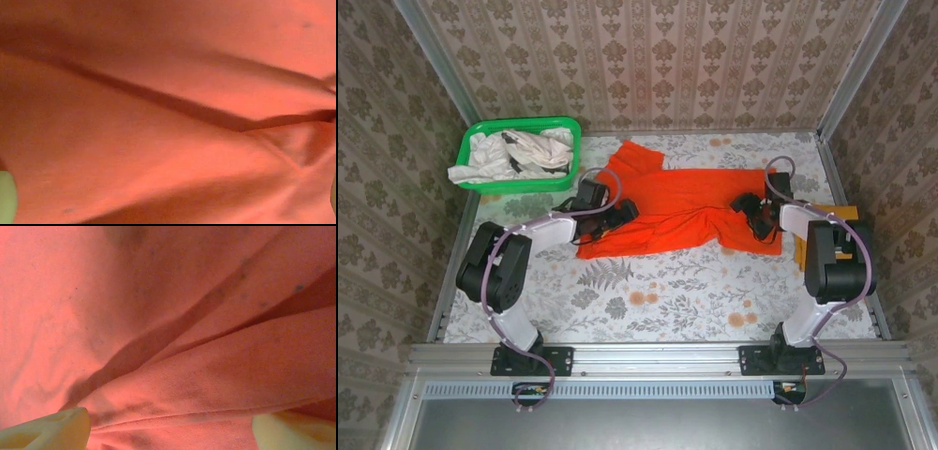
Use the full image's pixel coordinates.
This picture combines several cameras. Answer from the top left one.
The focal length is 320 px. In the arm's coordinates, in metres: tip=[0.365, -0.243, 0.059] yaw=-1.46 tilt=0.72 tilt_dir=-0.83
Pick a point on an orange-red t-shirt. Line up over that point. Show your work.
Orange-red t-shirt: at (165, 35)
Where the gripper would land: (115, 150)
Error right in the image ≈ 0.023 m
Error up in the image ≈ 0.046 m
Image right, in the arm's axes = (cos(yaw), sin(yaw)) = (cos(-1.46), sin(-1.46)) = (0.111, -0.994)
Image up, in the arm's axes = (-sin(yaw), cos(yaw)) = (0.994, 0.111)
Move = error right × image right + error up × image up = 0.023 × (0.111, -0.994) + 0.046 × (0.994, 0.111) = (0.048, -0.018) m
New position = tip + move = (0.365, -0.243) + (0.048, -0.018) = (0.413, -0.261) m
Distance to move = √(0.048² + (-0.018)²) = 0.051 m
Already lined up (within 0.02 m)? 0.051 ≥ 0.02, so no
